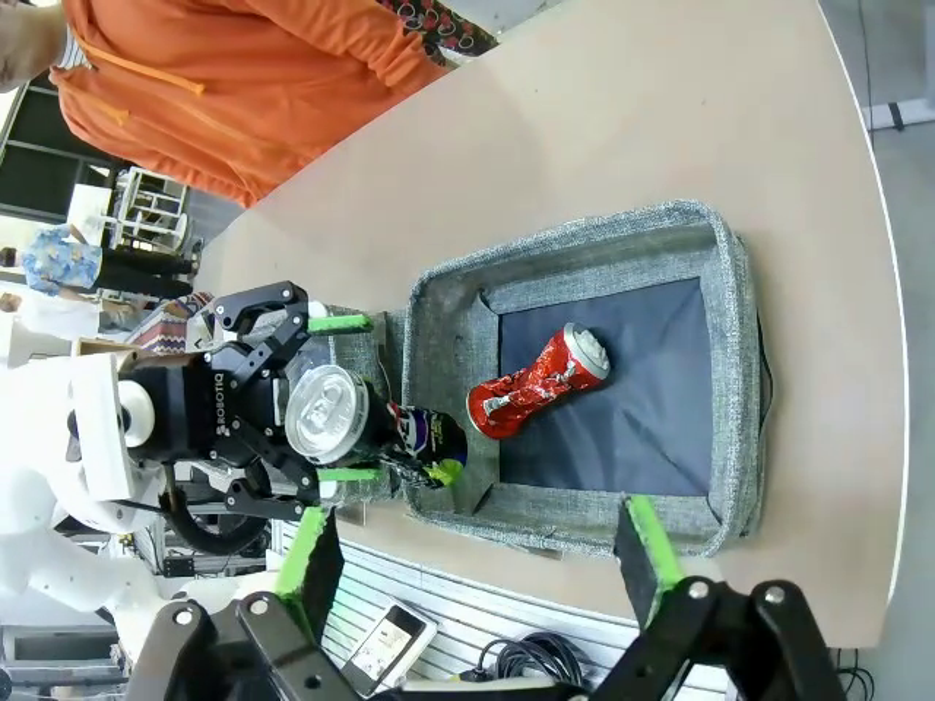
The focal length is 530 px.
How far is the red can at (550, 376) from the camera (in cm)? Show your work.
Actual span ~ 12.7 cm
Opposite edges: (476, 427), (600, 343)
Apparent span = sqrt((600 - 476)**2 + (427 - 343)**2) = 150 px
Depth = focal length * actual span / apparent span = 530 * 12.7 / 150 = 44.9 cm
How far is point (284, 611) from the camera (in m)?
0.09
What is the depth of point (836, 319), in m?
0.30
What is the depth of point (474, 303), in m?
0.51
